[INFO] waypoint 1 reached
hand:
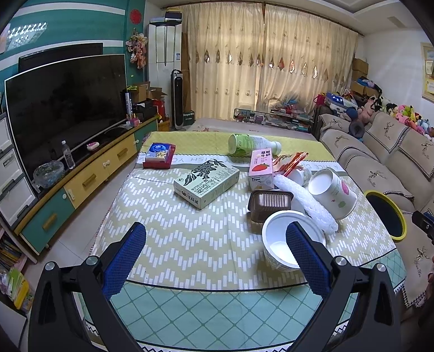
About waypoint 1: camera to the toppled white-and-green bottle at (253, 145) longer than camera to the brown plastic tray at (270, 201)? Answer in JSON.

{"estimate": true}

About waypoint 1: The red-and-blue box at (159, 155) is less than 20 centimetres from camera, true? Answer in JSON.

{"estimate": false}

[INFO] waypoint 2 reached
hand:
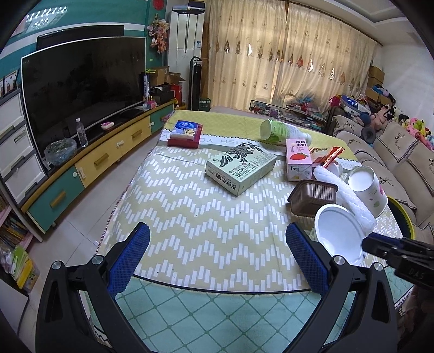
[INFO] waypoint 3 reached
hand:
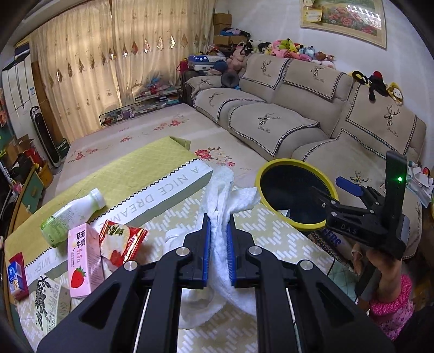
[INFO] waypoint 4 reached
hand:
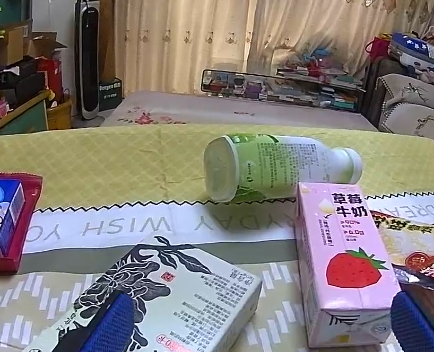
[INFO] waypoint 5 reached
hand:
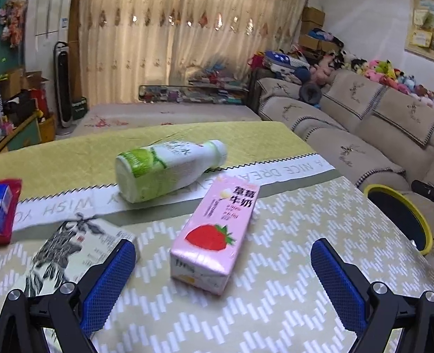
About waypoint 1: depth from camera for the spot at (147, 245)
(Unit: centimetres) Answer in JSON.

{"estimate_cm": 23.2}

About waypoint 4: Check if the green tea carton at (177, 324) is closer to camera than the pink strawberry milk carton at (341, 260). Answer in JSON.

{"estimate": true}

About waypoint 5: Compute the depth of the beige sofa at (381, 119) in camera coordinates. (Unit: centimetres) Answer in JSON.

{"estimate_cm": 136.9}

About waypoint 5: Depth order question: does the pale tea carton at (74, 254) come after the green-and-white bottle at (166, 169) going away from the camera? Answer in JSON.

{"estimate": false}

